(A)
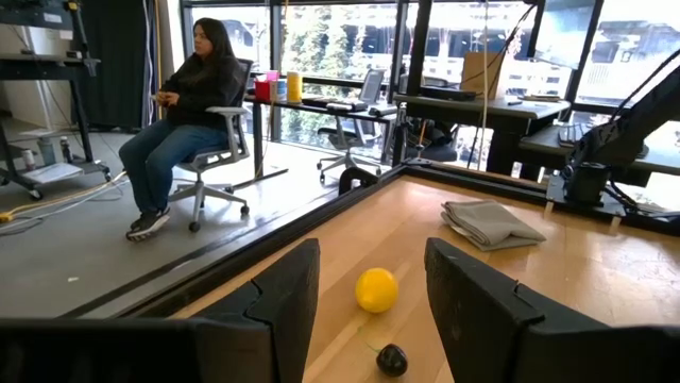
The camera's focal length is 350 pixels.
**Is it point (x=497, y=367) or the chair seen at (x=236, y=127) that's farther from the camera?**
the chair seen at (x=236, y=127)

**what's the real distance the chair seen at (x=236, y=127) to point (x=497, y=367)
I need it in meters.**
2.15 m

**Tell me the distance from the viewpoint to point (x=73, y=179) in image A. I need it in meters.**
2.79 m

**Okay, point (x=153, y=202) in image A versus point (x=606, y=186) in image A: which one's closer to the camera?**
point (x=606, y=186) in image A

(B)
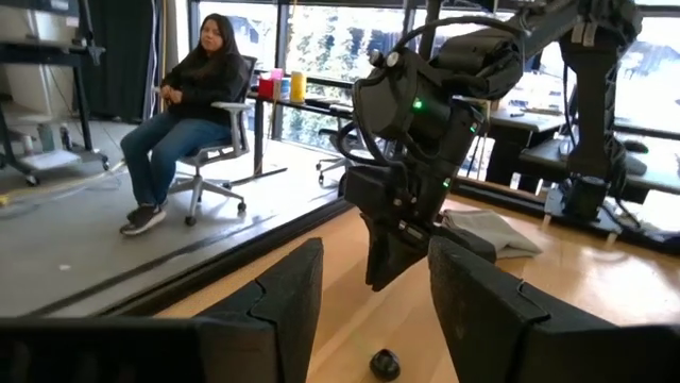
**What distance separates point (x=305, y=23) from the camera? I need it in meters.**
3.44 m

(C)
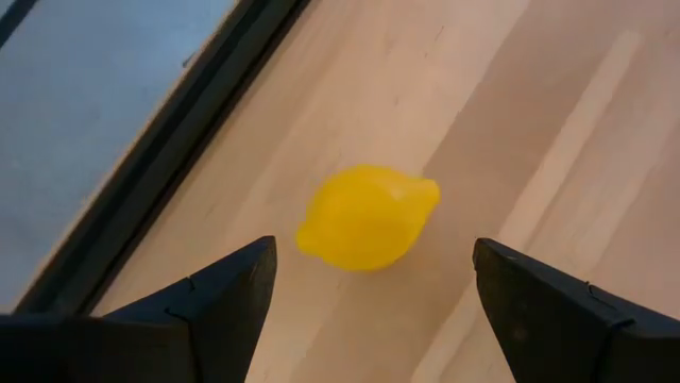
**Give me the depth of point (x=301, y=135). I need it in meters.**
0.18 m

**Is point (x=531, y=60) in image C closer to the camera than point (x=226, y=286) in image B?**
yes

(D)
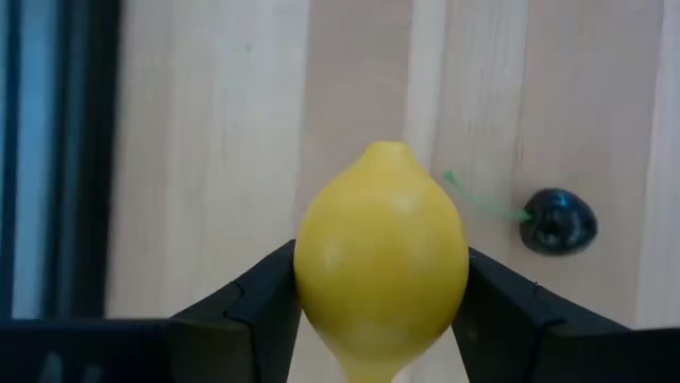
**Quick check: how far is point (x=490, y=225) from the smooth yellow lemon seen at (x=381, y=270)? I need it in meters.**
0.09 m

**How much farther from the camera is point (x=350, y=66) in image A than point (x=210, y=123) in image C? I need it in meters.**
3.20 m

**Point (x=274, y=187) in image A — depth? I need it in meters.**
2.92 m

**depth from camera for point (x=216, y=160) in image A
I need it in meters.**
2.15 m

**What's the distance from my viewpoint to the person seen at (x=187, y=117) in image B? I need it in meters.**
1.97 m

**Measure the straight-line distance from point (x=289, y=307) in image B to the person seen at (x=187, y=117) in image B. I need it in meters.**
2.16 m

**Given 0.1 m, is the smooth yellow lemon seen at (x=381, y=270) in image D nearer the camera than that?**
yes

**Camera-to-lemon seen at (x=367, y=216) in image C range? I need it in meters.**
0.13 m

